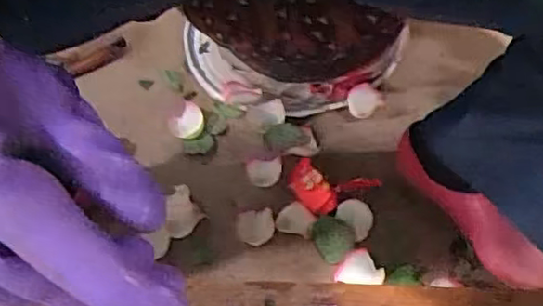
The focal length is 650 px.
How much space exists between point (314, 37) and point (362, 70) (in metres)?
0.18

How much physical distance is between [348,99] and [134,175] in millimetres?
583

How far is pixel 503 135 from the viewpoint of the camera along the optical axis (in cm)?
51.5

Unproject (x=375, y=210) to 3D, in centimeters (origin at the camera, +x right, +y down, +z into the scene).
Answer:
(11.4, 6.3, 69.9)

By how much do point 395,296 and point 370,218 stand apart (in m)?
0.12

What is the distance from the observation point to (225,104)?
0.82 meters

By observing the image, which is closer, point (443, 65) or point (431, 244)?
point (431, 244)

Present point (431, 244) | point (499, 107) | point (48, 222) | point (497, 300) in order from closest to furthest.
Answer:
point (48, 222) → point (499, 107) → point (497, 300) → point (431, 244)

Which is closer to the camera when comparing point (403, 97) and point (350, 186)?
point (350, 186)

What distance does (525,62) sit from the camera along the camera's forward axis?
47.2cm

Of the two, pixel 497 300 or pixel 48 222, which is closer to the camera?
pixel 48 222

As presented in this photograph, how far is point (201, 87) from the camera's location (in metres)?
0.86

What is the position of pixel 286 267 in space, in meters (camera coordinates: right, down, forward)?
(0.016, 0.122, 0.688)

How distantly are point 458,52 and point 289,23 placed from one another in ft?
0.96

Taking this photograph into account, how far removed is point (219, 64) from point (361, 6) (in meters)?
0.28

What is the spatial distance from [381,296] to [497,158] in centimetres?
16.9

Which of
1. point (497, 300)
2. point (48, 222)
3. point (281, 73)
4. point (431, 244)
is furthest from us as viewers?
point (281, 73)

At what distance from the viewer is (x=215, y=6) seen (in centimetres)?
66.7

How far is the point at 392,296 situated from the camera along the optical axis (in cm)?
60.1

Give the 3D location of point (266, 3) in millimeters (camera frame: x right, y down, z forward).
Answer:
(-3, -145, 641)

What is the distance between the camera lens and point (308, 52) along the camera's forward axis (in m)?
0.65

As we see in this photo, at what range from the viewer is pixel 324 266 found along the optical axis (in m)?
0.68

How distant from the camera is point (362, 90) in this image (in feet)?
2.63
